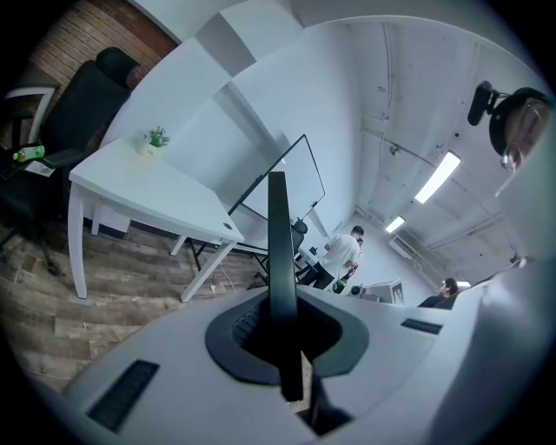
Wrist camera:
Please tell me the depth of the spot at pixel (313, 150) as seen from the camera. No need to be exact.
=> 153 centimeters
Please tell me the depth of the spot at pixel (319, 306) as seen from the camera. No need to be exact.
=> 7 centimeters
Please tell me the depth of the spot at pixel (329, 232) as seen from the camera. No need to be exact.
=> 425 centimeters
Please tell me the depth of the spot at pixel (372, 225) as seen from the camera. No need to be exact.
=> 440 centimeters
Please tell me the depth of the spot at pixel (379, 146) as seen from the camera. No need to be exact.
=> 186 centimeters
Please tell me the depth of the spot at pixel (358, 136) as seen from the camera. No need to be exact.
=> 190 centimeters
